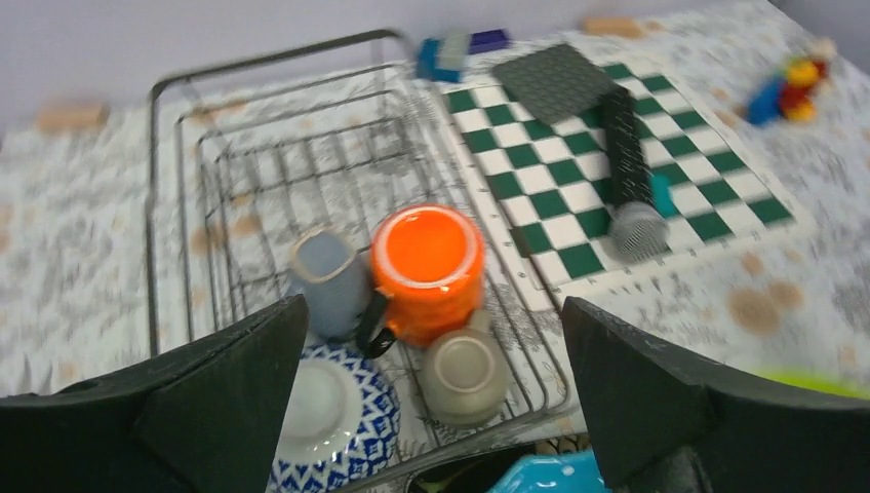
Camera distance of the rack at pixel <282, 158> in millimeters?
516
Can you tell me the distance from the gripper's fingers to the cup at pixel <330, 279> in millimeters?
169
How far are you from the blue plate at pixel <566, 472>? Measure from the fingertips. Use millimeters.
190
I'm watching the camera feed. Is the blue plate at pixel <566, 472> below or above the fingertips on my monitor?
below
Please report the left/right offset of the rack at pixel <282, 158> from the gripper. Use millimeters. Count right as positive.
-179
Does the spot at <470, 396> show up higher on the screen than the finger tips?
no
